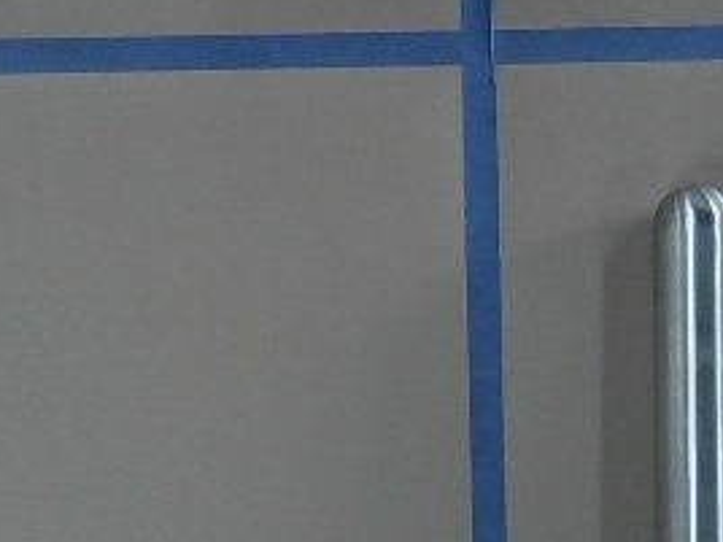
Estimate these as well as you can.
the surface at (543,111) observed depth ... 35.7 cm
the surface at (573,448) observed depth ... 35.7 cm
the surface at (214,386) observed depth ... 35.5 cm
the surface at (400,459) observed depth ... 35.6 cm
the surface at (543,405) observed depth ... 35.7 cm
the surface at (438,206) observed depth ... 35.7 cm
direct distance the surface at (543,405)–the surface at (214,386) ... 9.4 cm
the surface at (586,138) distance from lens ... 35.7 cm
